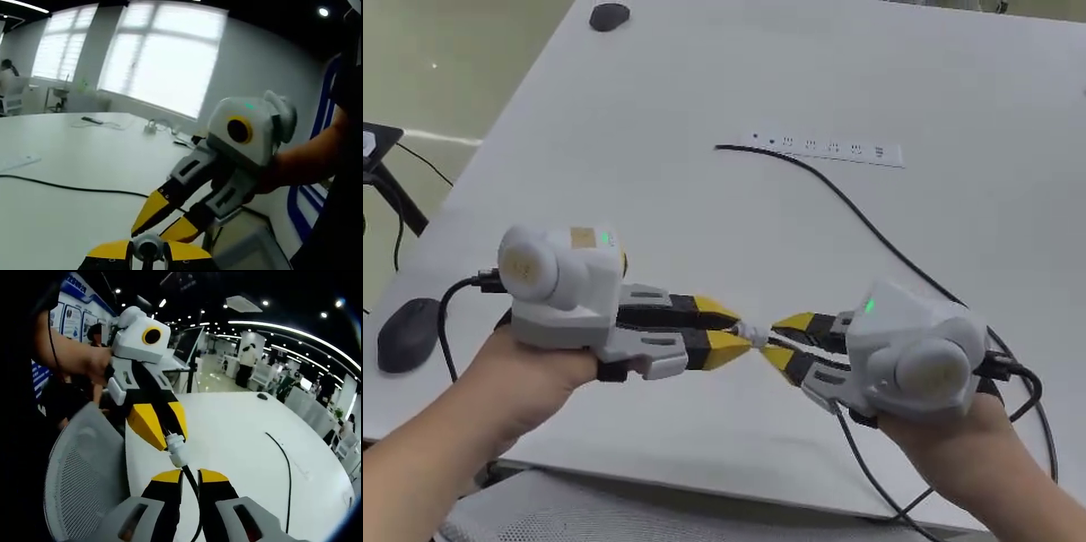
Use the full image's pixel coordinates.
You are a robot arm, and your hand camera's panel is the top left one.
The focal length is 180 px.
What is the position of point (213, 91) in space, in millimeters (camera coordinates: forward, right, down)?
(2436, 471, -611)

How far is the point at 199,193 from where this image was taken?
680mm

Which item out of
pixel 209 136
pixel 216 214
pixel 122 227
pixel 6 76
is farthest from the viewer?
pixel 6 76

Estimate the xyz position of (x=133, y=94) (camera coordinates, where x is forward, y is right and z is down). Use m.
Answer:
(2.748, -0.732, -0.656)

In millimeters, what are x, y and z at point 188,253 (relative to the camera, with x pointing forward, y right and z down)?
(83, 7, 64)

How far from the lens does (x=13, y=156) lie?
40.4cm

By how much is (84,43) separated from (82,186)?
11.358ft

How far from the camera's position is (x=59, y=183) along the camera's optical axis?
0.402 meters

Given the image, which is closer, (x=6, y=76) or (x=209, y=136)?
(x=209, y=136)

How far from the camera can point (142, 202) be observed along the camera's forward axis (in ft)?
1.586

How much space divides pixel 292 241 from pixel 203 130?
185.2 centimetres

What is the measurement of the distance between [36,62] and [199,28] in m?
3.874

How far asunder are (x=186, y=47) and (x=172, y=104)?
91.2 centimetres

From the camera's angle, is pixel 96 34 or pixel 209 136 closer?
pixel 209 136

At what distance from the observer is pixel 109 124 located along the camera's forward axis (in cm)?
128.2

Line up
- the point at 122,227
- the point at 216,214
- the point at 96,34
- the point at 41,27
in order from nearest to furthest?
the point at 216,214, the point at 122,227, the point at 96,34, the point at 41,27

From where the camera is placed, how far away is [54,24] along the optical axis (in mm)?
2990

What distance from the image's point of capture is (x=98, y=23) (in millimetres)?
2729

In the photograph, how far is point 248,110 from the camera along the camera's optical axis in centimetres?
15.3

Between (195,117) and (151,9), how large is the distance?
2.041 meters

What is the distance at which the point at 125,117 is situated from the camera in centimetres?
184.9

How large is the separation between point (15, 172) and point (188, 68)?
8.217 ft

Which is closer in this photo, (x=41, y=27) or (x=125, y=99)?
(x=125, y=99)
